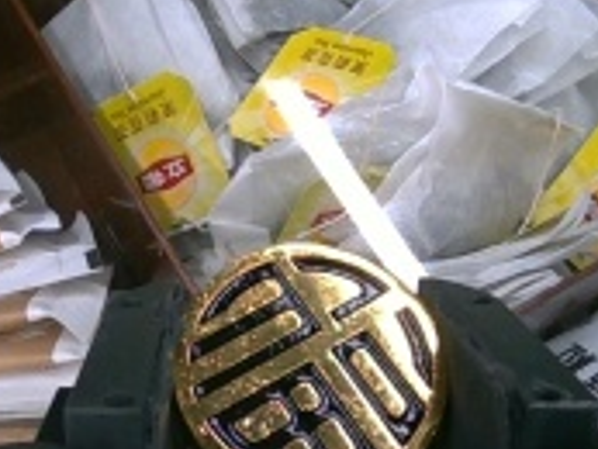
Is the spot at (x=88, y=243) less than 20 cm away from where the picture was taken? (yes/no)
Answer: Yes.
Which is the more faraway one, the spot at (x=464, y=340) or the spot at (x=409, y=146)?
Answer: The spot at (x=409, y=146).
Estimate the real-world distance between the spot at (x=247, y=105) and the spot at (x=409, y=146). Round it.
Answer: 4 cm.
